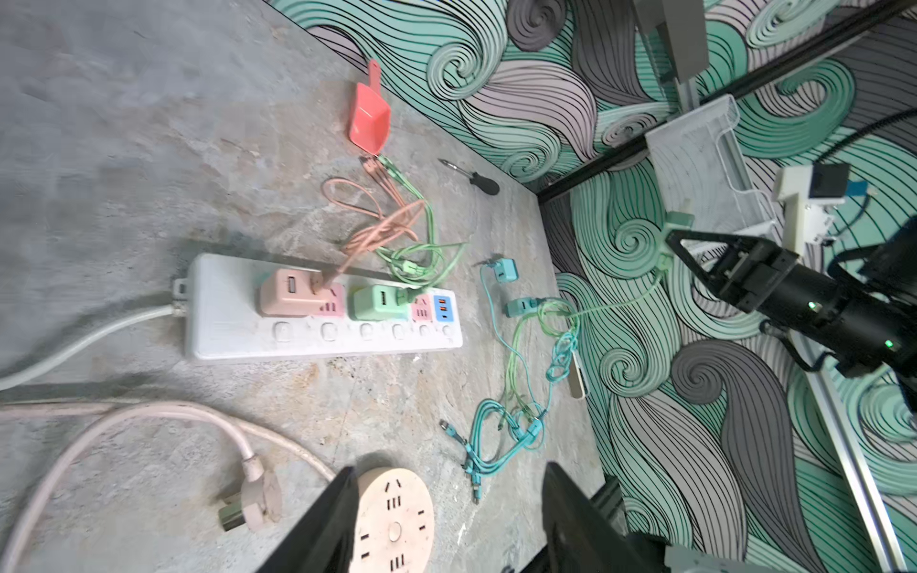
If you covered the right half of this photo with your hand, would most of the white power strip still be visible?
Yes.
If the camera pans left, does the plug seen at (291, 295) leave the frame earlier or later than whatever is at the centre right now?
Later.
